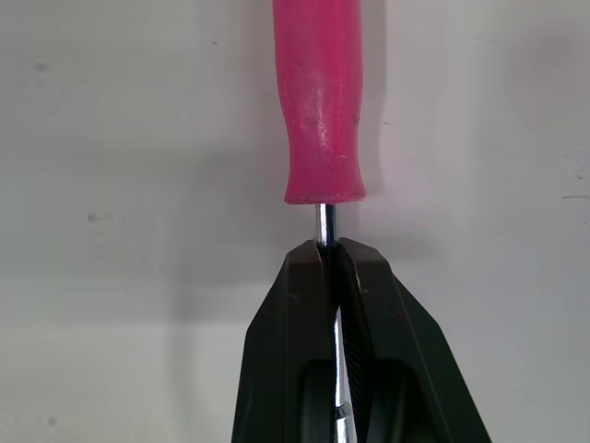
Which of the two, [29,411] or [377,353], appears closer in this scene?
[377,353]

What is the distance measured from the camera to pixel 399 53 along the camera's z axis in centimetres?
9.8

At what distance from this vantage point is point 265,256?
101mm

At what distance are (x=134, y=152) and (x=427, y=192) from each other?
82mm

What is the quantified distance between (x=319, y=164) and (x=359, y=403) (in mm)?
53

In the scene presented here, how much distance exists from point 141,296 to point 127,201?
2.7 cm

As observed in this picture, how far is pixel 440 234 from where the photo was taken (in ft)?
0.342

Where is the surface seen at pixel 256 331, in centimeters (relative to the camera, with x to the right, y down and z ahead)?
(-0.7, 2.0, 6.6)

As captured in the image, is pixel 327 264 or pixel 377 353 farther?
pixel 327 264

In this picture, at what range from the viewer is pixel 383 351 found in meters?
0.062

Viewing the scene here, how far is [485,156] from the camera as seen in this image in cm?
10.4

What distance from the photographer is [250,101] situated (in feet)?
0.316

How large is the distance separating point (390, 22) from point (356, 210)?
5.2 cm

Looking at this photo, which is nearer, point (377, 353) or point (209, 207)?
point (377, 353)

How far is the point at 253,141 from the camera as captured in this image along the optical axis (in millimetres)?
97

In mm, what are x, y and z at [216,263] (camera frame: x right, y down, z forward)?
(-22, 11, 101)

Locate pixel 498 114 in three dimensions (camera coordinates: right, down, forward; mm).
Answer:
(58, -31, 103)

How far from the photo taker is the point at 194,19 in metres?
0.095

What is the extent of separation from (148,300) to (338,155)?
0.066 meters

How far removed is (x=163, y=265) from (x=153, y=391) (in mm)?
37

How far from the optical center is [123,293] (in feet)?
0.331
